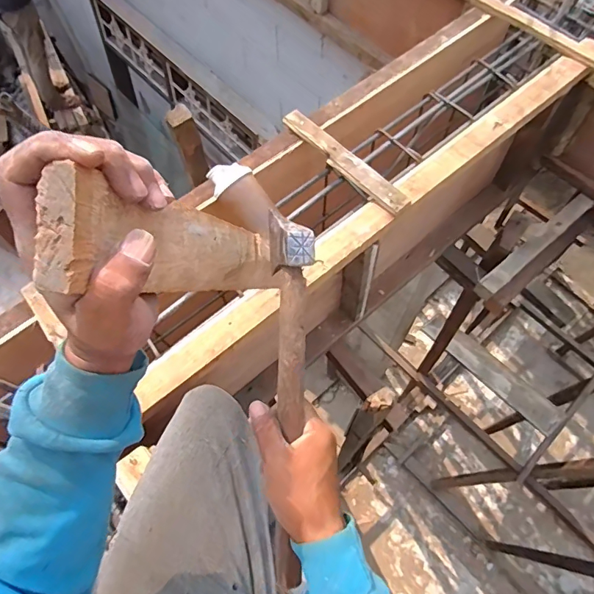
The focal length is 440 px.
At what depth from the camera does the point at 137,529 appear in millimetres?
532

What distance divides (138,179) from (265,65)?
2291mm

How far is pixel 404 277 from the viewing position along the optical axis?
3.792ft

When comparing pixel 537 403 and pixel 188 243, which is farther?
pixel 537 403

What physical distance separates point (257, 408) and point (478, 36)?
44.90 inches

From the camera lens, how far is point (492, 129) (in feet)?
2.971

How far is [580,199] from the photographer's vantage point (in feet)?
3.898

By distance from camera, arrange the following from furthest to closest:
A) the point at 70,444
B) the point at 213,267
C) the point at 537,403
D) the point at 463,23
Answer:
1. the point at 537,403
2. the point at 463,23
3. the point at 213,267
4. the point at 70,444

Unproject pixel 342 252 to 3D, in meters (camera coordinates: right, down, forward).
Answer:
(0.082, -0.080, 0.792)

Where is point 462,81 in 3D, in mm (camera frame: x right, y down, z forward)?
(411, -537, 1093)

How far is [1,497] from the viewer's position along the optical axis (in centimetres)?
29.6

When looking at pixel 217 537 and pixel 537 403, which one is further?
pixel 537 403

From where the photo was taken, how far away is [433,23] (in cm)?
129.9

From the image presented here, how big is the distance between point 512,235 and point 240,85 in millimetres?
1850

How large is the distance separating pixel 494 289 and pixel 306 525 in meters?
0.908

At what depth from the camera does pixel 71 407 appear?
275 mm

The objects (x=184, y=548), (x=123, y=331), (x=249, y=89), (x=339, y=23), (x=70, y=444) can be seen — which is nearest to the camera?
(x=123, y=331)

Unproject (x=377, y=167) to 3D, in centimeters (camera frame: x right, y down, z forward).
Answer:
(19.4, -31.3, 105.7)

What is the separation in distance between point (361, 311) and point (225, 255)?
77.9cm

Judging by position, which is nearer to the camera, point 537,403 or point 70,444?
point 70,444

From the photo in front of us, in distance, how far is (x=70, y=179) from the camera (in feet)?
0.627

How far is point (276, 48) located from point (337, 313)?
156.2 cm

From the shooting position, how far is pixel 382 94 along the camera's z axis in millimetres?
986
